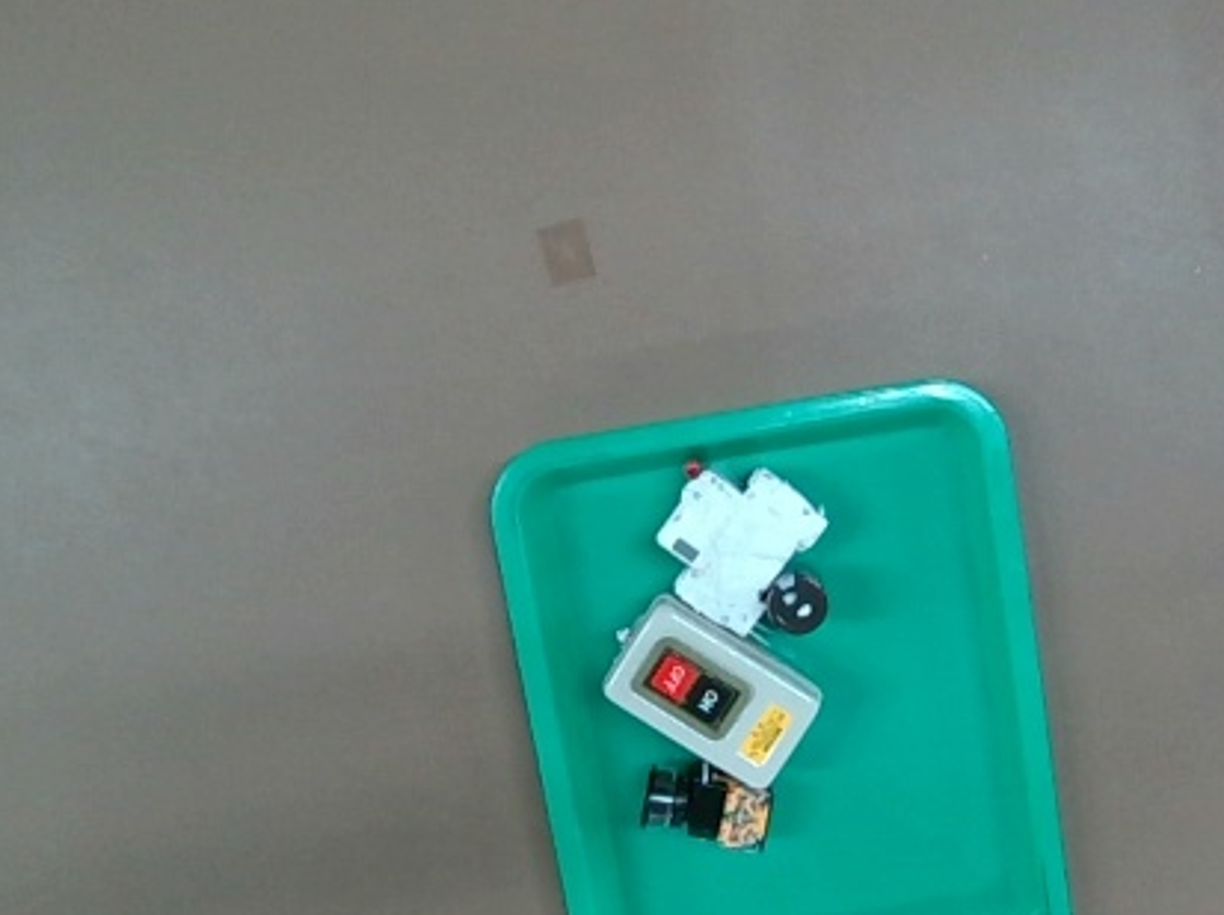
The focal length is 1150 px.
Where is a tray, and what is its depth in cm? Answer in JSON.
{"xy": [905, 883], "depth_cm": 63.5}
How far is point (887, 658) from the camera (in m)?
0.62
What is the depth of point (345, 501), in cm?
60.2
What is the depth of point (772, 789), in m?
0.62
